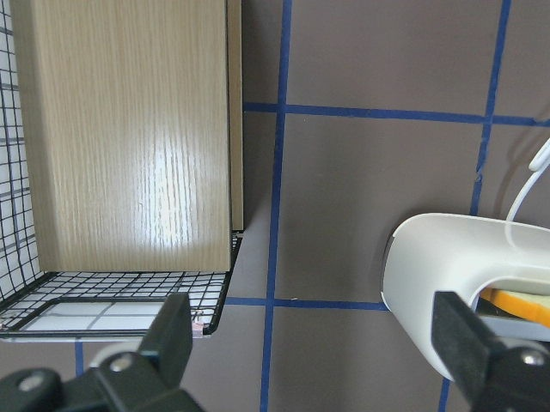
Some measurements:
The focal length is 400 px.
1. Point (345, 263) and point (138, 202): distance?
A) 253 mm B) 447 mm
A
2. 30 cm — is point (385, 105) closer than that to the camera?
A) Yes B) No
B
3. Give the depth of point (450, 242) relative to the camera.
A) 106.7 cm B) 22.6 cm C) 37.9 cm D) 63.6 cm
C
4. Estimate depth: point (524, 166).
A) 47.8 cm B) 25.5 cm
A
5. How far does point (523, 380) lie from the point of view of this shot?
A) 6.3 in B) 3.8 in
B
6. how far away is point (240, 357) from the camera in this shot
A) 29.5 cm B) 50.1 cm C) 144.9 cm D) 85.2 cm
B
